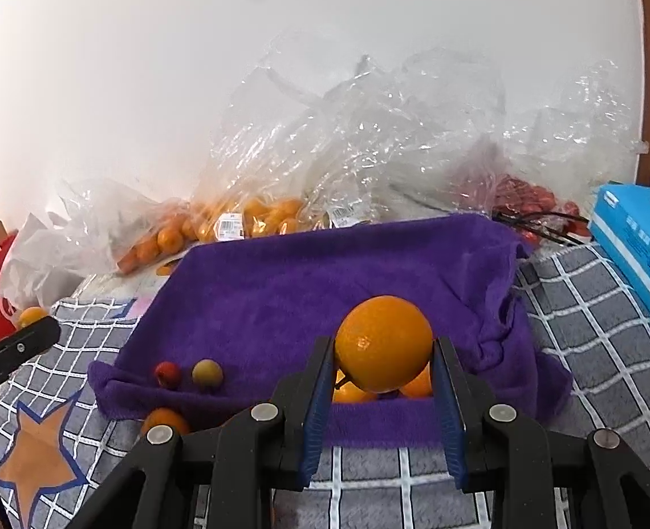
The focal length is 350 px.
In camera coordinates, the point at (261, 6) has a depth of 0.372 metres.
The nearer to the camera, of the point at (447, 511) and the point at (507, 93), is the point at (447, 511).
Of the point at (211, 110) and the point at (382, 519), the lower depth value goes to the point at (382, 519).
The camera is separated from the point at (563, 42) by 0.325 metres.
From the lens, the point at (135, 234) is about 0.428 metres away.
